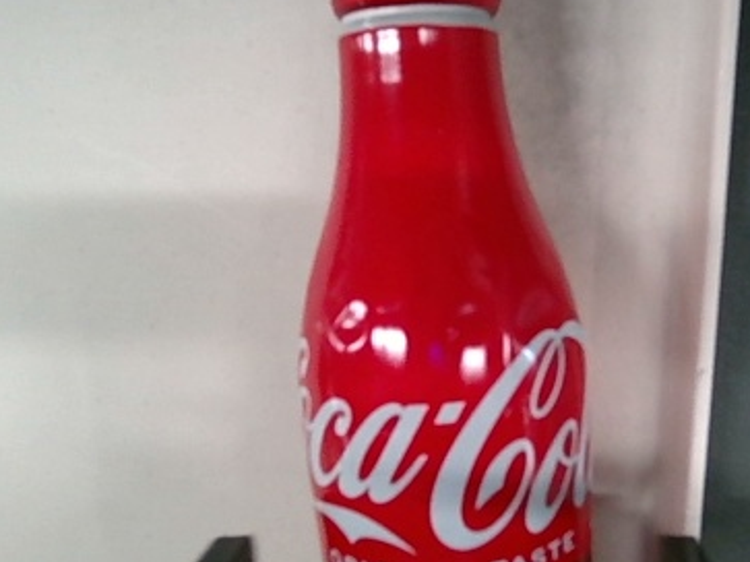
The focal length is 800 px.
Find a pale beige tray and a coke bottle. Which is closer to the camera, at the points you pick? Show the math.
Pale beige tray: at (75, 203), depth ≈ 18.8 cm
Coke bottle: at (445, 393), depth ≈ 12.3 cm
Compare the depths: 12.3 < 18.8
Answer: coke bottle
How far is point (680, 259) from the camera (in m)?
0.173
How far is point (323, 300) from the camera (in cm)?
13.1
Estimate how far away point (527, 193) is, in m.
0.137
